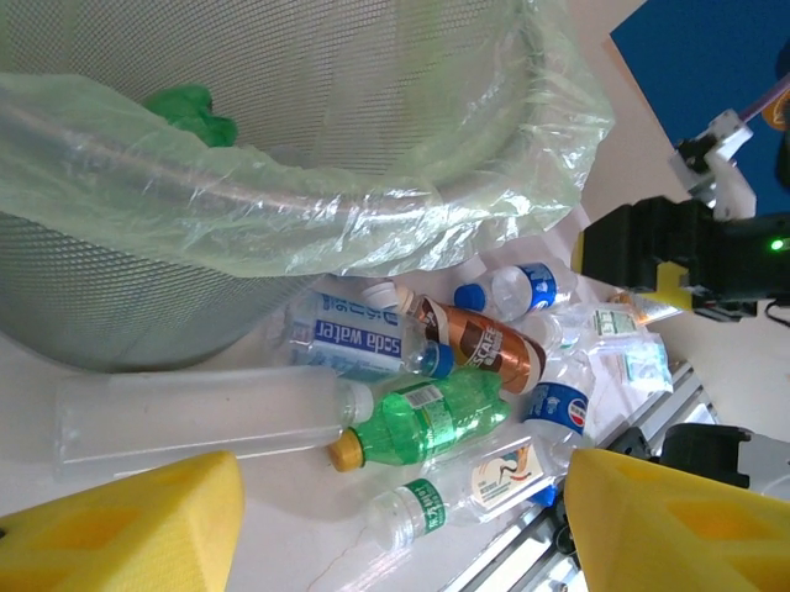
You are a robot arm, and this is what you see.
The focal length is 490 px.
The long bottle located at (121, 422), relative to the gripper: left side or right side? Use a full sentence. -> In the photo, the long bottle located at (121, 422) is found to the left of the gripper.
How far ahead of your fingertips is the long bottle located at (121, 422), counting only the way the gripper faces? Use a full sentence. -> Along the tool axis, the long bottle located at (121, 422) sits beyond the tool tip by 15.4 centimetres.
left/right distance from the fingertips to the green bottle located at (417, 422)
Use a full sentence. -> The side-to-side move that centers the gripper on the green bottle located at (417, 422) is 1.4 centimetres right.
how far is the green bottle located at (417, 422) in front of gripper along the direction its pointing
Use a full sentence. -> Looking down the gripper's axis, the fingertips are behind the green bottle located at (417, 422) by 22.8 centimetres.
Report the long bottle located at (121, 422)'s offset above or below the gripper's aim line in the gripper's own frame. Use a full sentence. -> The gripper's vertical error to the long bottle located at (121, 422), expressed in its own frame, is 12.0 centimetres down.
